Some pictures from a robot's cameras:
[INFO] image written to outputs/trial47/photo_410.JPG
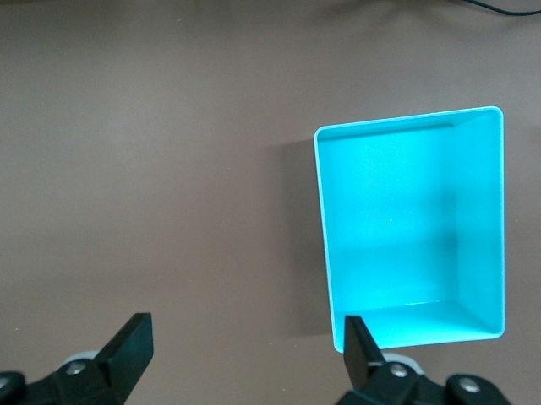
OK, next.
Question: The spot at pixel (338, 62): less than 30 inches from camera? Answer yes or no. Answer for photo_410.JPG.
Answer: yes

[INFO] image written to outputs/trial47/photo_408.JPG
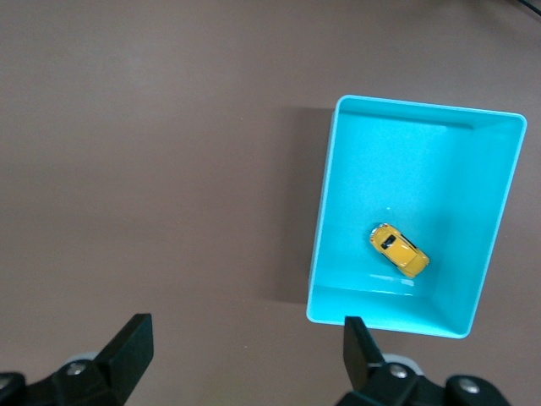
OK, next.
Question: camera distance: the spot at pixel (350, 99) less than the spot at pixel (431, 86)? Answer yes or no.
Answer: yes

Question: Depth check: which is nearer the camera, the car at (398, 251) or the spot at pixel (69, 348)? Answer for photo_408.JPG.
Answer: the car at (398, 251)

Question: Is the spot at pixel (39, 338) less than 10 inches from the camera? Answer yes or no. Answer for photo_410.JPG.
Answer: no

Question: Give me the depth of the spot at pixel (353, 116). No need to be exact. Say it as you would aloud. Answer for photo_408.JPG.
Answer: twenty inches

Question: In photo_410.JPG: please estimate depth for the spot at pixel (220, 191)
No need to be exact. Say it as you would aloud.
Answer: twenty-one inches

